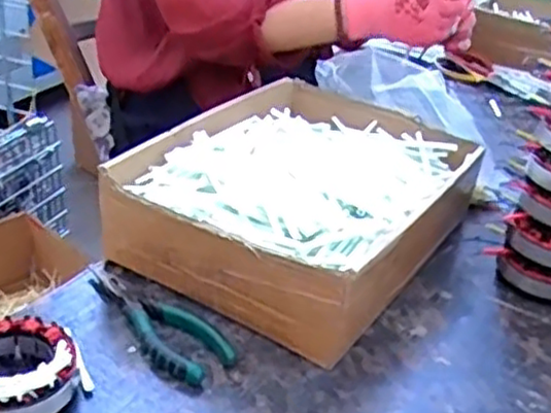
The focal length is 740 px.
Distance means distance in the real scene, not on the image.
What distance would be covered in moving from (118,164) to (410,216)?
0.814 feet

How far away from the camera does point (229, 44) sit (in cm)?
92.8

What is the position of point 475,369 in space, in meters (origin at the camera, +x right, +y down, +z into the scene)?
(0.158, 0.128, 0.579)

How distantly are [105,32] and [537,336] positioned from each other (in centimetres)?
81.1

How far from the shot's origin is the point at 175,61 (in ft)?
3.420

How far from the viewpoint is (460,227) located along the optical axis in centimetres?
76.7

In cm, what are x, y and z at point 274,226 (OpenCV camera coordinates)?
(-0.1, 1.5, 57.2)

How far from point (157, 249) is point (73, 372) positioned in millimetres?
135

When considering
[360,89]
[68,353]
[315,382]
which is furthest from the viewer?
[360,89]

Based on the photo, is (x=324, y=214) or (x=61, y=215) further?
(x=61, y=215)

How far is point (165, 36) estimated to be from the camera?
104.1 centimetres

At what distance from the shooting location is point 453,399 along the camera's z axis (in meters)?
0.547

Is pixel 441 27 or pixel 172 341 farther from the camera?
pixel 441 27

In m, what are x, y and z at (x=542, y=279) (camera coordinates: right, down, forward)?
(0.243, 0.067, 0.667)

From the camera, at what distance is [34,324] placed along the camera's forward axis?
0.525m

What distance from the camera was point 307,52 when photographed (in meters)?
0.932

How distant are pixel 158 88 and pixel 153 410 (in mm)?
659

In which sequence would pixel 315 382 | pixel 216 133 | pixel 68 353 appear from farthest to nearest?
pixel 216 133 → pixel 315 382 → pixel 68 353

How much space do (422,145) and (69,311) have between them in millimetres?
391

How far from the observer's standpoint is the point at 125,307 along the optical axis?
0.581 m

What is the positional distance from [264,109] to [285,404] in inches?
14.18

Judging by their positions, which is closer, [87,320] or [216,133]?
[87,320]

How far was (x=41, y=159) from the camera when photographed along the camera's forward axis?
1367 millimetres
